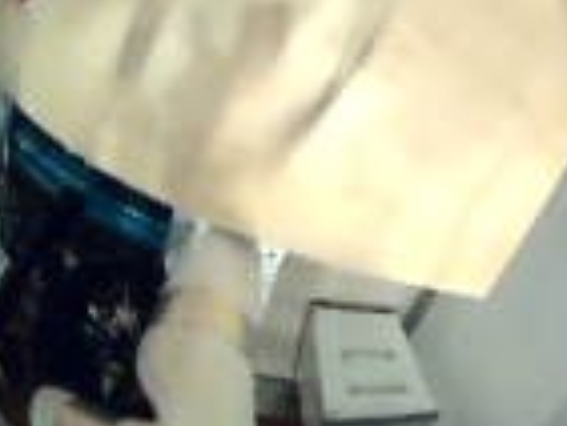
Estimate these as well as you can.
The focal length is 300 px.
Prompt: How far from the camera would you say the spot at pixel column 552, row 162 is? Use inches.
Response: 10.3 in

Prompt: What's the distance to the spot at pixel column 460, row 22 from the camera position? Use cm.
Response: 21.3 cm

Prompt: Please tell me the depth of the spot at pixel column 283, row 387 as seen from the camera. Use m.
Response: 1.660 m

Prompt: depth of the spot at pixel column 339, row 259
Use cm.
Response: 34.9 cm

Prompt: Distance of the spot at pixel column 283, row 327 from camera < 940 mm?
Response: nope

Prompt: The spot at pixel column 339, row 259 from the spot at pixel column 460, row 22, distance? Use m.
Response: 0.282 m

